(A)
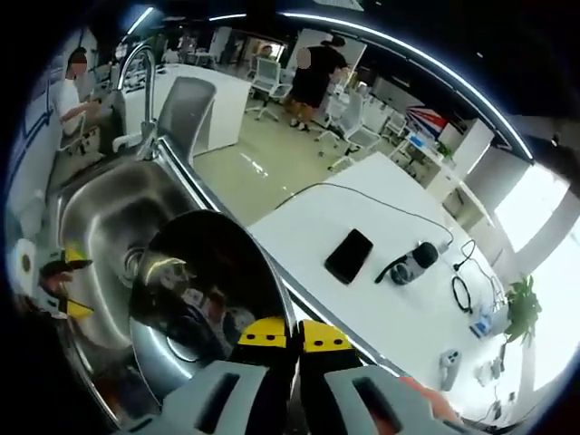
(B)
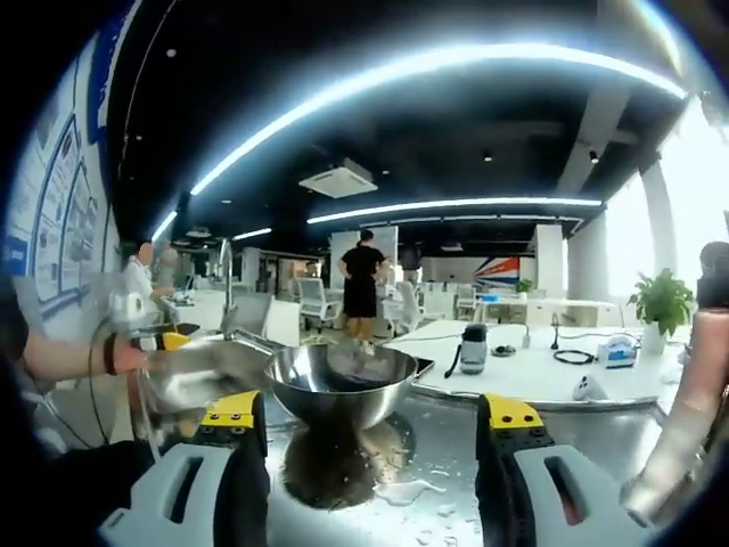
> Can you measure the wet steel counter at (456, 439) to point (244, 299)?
~1.23 metres
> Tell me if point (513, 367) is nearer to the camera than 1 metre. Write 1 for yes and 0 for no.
1
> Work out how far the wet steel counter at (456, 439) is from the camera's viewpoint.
~0.25 metres
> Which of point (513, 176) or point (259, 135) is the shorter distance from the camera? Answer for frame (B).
point (259, 135)
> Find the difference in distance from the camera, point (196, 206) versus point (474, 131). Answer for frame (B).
~1.65 metres
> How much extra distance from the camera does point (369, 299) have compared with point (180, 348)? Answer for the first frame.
~0.25 metres
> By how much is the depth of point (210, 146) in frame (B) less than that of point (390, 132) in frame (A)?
1.79 metres
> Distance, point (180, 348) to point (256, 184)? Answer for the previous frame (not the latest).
~1.61 metres
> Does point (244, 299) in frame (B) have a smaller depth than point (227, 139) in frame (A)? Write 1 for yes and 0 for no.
1
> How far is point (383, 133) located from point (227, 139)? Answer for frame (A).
~3.92 metres
